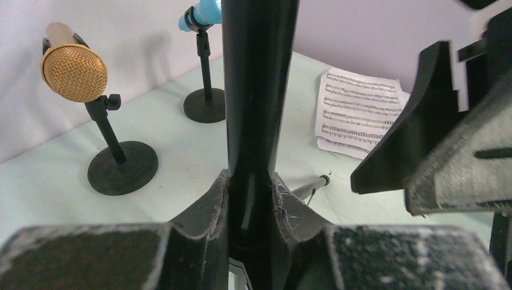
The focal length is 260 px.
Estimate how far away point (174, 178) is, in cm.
44.3
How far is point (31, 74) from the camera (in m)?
0.43
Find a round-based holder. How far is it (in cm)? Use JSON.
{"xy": [116, 179], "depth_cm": 41.7}
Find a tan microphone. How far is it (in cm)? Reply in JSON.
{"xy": [73, 67], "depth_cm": 20.9}
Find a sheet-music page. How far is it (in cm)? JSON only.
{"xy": [361, 101], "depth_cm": 62.5}
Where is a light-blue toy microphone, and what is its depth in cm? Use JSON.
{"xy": [207, 16], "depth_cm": 38.2}
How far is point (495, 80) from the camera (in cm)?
14.7
